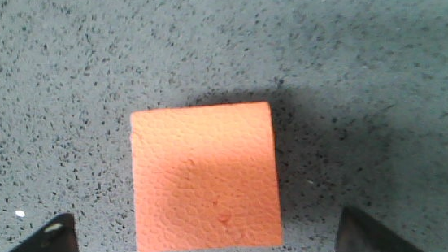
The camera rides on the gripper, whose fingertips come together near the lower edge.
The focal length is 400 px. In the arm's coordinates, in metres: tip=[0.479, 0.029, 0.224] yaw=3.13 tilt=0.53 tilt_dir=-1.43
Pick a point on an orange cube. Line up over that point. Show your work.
Orange cube: pixel (206, 177)
Going straight down, the gripper lands at: (226, 228)
Offset right in the picture ≈ -0.007 m
Offset up in the picture ≈ 0.021 m
Picture right, in the arm's axes = (cos(yaw), sin(yaw)) = (cos(3.13), sin(3.13)) = (-1.000, 0.012)
Picture up, in the arm's axes = (-sin(yaw), cos(yaw)) = (-0.012, -1.000)
Move = offset right × picture right + offset up × picture up = -0.007 × (-1.000, 0.012) + 0.021 × (-0.012, -1.000) = (0.007, -0.021) m
Target = tip + move = (0.479, 0.029) + (0.007, -0.021) = (0.486, 0.008) m
Distance to move = √(0.007² + (-0.021)²) = 0.022 m
Already lined up (within 0.02 m)? 0.022 ≥ 0.02, so no
